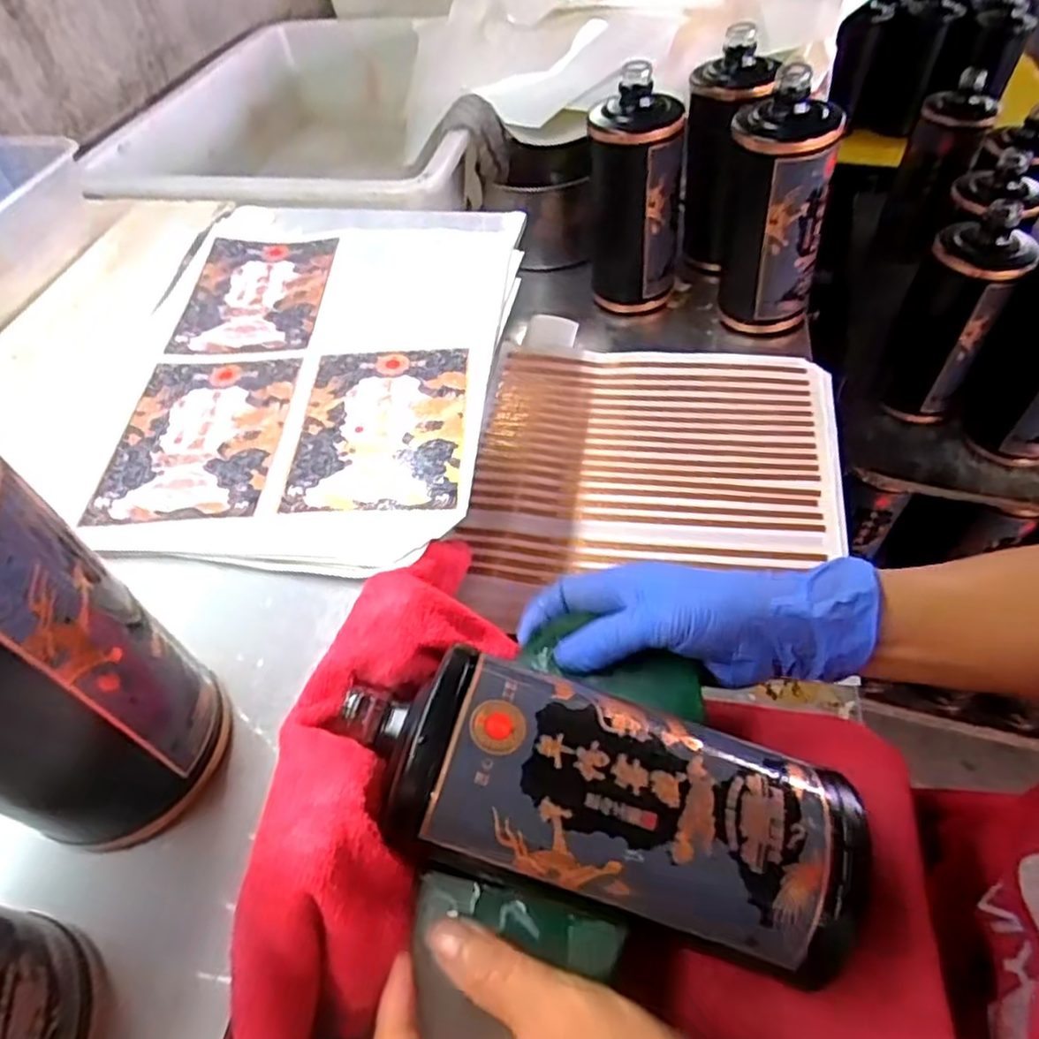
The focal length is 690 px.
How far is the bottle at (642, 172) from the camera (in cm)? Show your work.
Opposite edges: (636, 60), (636, 315)
Real span: about 22.8 cm
Apparent span = 315 - 60 = 255 px
Depth = focal length * real span / apparent span = 690 * 22.8 / 255 = 61.7 cm
